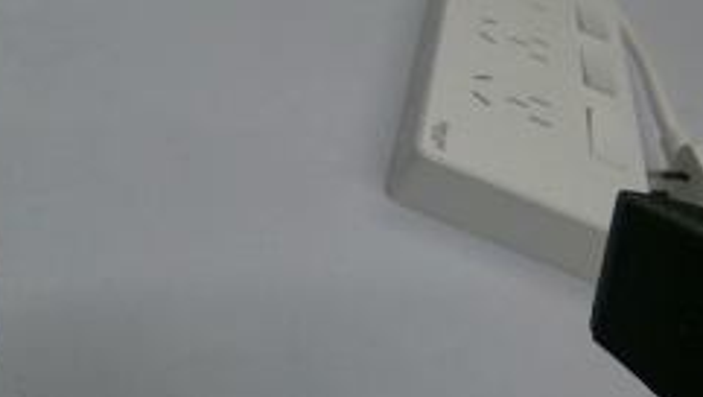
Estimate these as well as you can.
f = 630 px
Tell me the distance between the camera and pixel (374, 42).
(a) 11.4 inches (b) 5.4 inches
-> a
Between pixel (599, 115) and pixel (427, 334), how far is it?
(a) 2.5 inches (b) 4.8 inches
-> b
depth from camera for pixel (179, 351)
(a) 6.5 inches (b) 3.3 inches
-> a
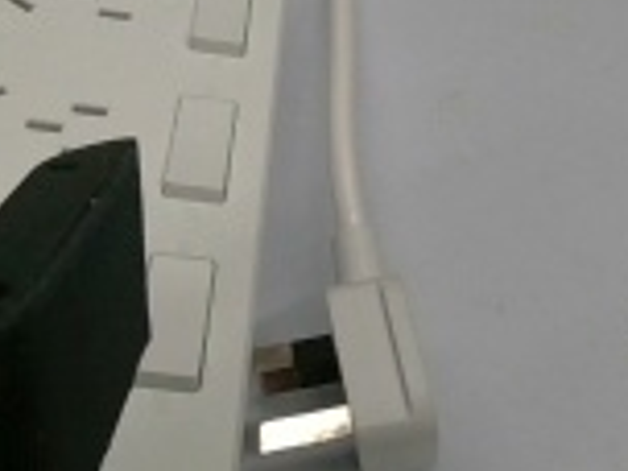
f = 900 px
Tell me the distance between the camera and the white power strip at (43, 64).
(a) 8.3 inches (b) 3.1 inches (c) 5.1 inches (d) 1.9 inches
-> a
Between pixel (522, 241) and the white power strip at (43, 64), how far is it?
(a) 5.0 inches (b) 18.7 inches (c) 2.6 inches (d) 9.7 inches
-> a
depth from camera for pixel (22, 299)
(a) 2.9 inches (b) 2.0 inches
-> a
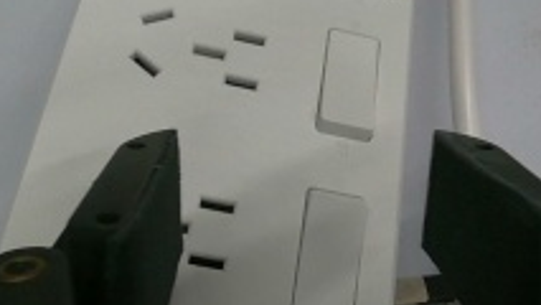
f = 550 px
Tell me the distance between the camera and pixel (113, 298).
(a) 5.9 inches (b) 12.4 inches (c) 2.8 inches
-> c
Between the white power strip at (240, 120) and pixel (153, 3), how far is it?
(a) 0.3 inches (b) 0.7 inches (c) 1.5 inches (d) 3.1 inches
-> c
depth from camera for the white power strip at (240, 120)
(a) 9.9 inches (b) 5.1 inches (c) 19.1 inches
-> b
